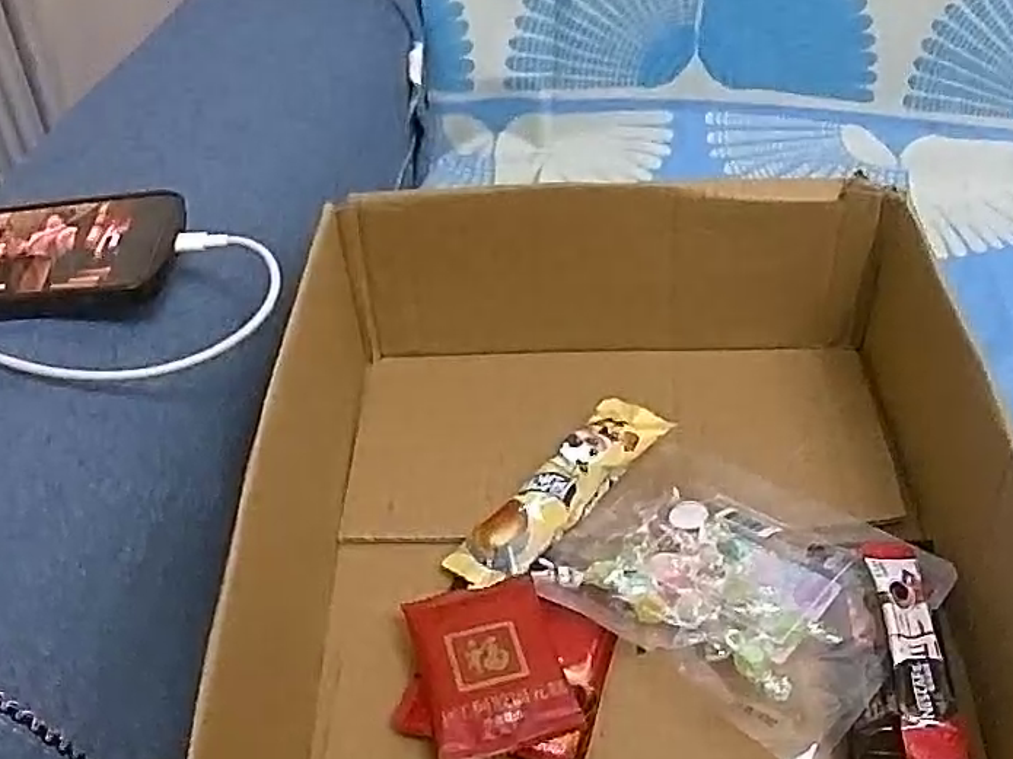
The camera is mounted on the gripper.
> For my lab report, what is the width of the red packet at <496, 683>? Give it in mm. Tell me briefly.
For the red packet at <496, 683>, the width is 54 millimetres.
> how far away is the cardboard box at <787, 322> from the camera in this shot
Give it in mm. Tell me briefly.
Seen from the camera, the cardboard box at <787, 322> lies at a depth of 558 millimetres.
